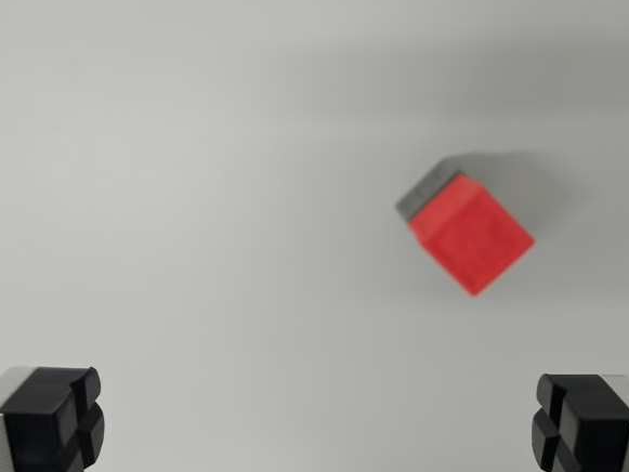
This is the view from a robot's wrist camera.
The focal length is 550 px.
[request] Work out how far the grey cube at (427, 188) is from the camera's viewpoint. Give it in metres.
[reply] approximately 0.427 metres
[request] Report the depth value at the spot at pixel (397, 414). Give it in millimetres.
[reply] approximately 500 millimetres
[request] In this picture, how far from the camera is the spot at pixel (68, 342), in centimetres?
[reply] approximately 48.6 centimetres
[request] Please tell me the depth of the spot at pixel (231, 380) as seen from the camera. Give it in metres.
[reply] approximately 0.493 metres
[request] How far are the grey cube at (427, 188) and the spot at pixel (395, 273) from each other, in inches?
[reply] approximately 3.2 inches
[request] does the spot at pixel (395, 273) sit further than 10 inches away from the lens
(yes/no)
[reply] yes
